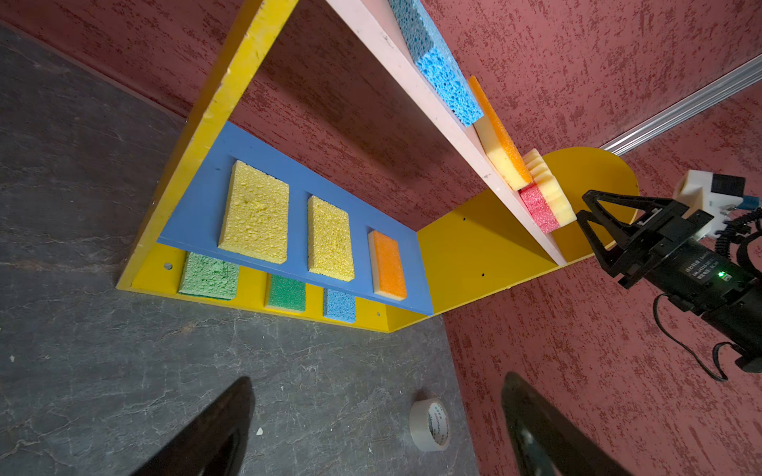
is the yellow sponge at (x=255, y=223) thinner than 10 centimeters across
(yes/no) Yes
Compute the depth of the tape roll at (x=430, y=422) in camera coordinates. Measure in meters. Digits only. 0.589
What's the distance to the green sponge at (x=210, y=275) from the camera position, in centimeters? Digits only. 39.1
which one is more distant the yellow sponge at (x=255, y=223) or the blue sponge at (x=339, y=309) blue sponge
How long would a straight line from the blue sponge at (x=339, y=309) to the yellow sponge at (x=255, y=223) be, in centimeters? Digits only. 27.6
